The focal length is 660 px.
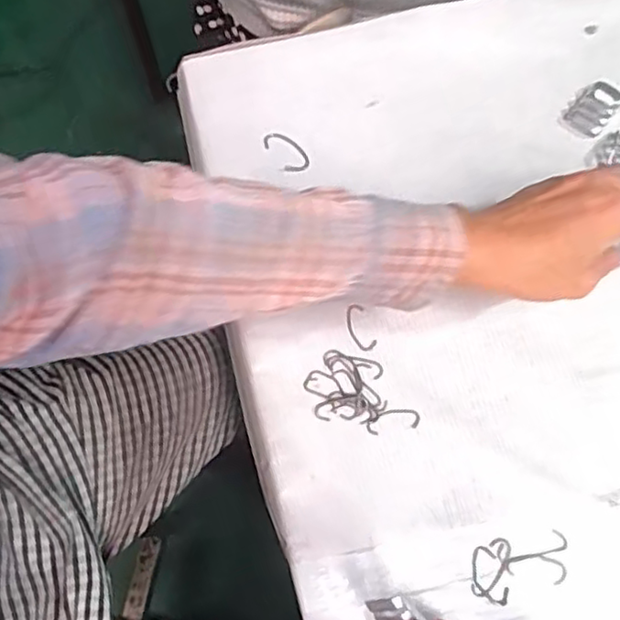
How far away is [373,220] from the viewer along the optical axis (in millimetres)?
330

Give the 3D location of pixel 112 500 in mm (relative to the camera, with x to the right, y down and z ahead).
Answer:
(-156, 150, 509)

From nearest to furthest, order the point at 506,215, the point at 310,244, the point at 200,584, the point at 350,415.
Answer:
the point at 310,244 < the point at 506,215 < the point at 350,415 < the point at 200,584

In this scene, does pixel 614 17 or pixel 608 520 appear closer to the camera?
pixel 608 520

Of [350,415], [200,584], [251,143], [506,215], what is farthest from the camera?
[200,584]

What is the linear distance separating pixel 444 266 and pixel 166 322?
143 millimetres

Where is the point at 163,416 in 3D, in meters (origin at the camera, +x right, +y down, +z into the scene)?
(-0.122, 0.088, 0.541)

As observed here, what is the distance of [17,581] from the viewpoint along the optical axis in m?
0.412

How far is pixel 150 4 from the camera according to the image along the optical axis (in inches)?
66.69

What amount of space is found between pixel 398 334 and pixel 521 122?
0.606ft

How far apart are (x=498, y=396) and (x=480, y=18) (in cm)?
28.5

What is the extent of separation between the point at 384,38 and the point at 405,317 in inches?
8.52

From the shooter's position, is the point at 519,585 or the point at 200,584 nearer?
the point at 519,585

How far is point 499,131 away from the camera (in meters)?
0.484

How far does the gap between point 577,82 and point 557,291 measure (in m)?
0.204

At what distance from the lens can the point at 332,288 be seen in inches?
13.01

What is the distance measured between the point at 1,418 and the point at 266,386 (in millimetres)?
202

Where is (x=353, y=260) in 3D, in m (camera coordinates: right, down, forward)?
(0.021, -0.024, 0.327)

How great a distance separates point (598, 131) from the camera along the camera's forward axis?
0.482 m

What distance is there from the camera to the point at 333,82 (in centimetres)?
48.9

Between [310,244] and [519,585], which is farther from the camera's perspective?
[519,585]

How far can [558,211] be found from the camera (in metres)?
0.364

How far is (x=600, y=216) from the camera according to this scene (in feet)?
1.191
